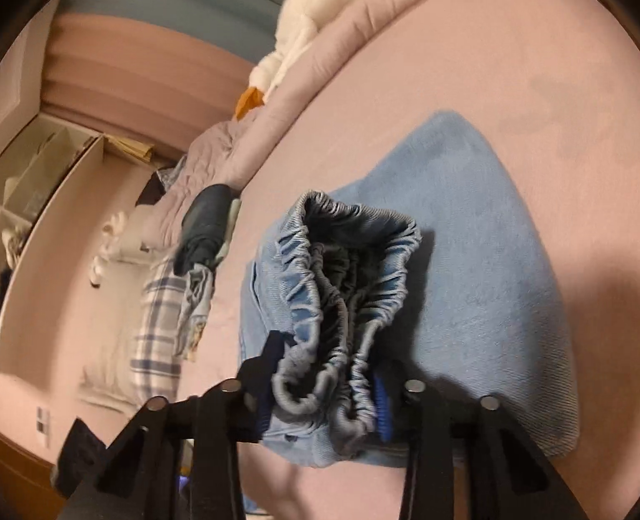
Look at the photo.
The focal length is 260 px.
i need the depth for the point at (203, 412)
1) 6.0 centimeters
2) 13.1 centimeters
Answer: 1) 6.0 centimeters
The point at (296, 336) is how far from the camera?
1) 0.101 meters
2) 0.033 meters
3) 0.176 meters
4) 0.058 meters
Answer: 1) 0.101 meters
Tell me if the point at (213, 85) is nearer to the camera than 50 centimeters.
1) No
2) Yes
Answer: 1) No
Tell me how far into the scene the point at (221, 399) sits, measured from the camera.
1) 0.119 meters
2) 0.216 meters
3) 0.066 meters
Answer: 3) 0.066 meters
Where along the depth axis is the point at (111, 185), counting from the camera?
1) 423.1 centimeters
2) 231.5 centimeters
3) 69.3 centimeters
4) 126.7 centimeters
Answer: 4) 126.7 centimeters
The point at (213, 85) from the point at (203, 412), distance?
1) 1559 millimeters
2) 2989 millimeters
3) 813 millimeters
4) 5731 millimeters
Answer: 1) 1559 millimeters
